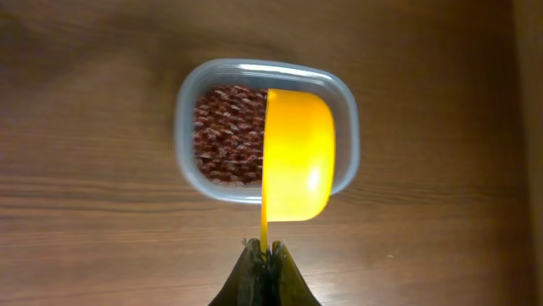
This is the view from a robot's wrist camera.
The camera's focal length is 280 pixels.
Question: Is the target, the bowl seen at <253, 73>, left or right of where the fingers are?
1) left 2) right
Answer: 1)

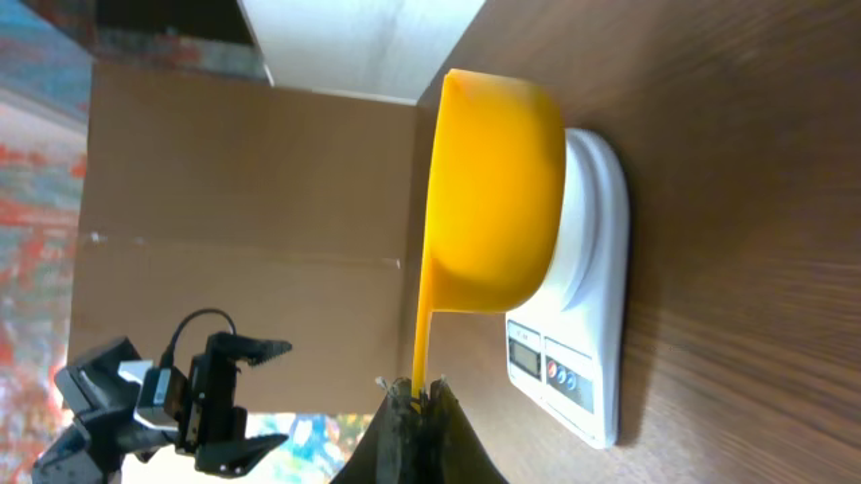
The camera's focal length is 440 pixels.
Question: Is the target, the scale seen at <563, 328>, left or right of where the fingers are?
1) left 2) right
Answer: 2)

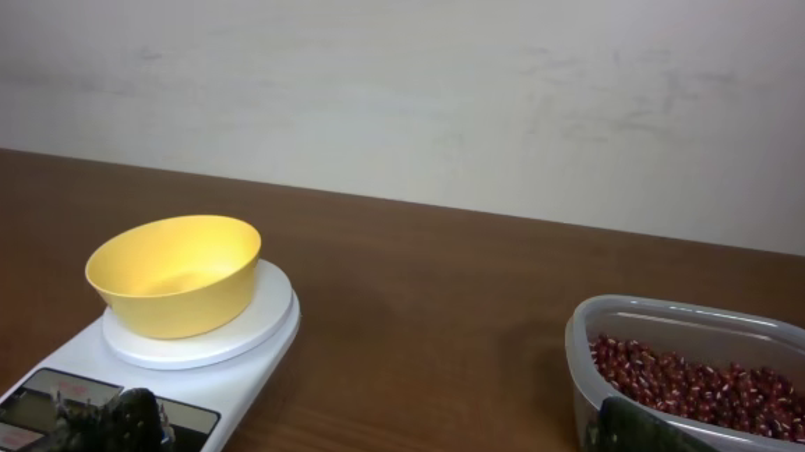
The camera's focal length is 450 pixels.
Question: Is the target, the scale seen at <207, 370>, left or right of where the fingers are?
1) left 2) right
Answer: 1)

